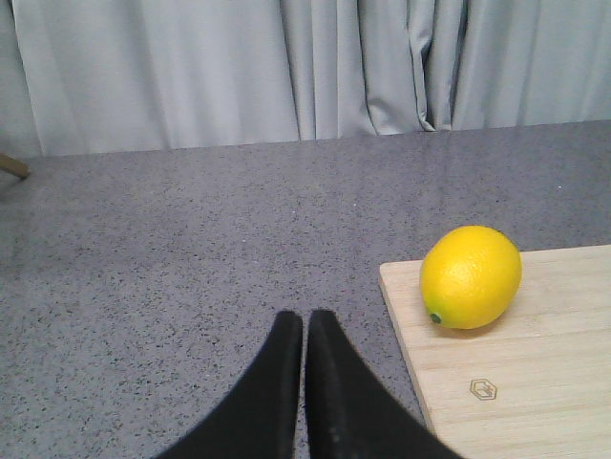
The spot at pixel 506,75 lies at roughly 70.4 cm from the camera.
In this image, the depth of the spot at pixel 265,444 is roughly 6.4 cm.
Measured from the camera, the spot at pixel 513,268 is 33.7 cm away.
